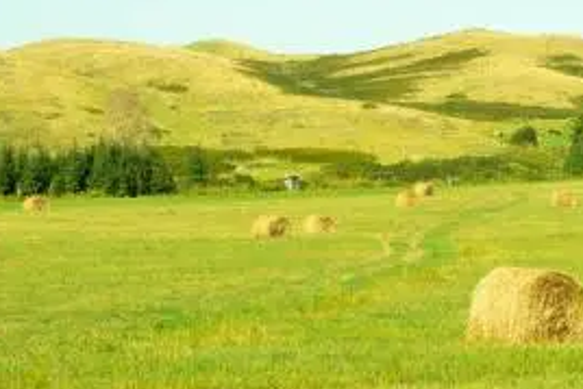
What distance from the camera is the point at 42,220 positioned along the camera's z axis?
74885 mm

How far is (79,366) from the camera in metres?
23.5

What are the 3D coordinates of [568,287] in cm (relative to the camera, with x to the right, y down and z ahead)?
(586, 198, 2680)

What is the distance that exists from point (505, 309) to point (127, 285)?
16.2 meters

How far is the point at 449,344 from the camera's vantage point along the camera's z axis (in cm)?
2573

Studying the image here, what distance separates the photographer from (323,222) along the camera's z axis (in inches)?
2412

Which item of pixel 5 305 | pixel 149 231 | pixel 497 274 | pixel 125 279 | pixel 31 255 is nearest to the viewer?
pixel 497 274

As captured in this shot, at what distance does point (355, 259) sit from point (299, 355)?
2264 centimetres

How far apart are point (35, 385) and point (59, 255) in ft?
97.1

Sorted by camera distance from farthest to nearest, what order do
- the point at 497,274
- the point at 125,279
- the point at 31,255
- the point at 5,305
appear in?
the point at 31,255, the point at 125,279, the point at 5,305, the point at 497,274

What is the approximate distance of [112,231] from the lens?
6423 cm

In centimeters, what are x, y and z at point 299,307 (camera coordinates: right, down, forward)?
(19, 288, 3227)

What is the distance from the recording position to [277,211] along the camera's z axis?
76998 millimetres

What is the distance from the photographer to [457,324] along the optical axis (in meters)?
28.5

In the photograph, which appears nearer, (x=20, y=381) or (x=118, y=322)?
(x=20, y=381)

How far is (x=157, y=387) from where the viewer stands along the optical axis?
21.4 meters

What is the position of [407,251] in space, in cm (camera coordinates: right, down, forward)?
(459, 223, 5012)

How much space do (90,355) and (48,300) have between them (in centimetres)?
1111

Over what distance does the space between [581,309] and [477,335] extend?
2.32 metres

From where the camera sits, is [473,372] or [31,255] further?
[31,255]

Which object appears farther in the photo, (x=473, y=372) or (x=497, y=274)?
(x=497, y=274)

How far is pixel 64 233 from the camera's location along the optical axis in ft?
207

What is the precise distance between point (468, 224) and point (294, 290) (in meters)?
27.9
